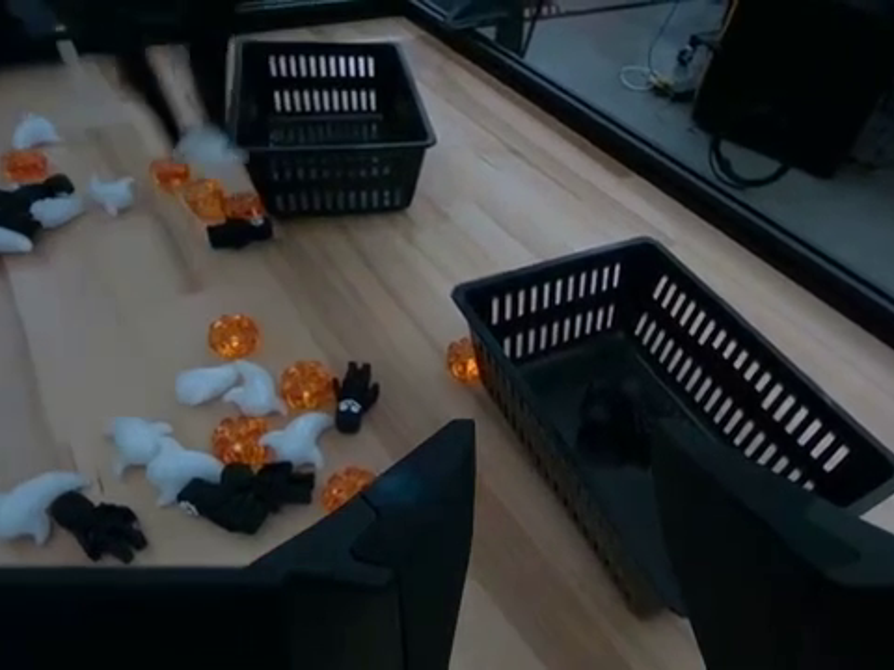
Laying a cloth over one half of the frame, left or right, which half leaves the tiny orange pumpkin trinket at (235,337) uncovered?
Right.
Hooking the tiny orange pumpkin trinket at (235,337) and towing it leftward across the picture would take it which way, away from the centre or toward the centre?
Away from the centre.
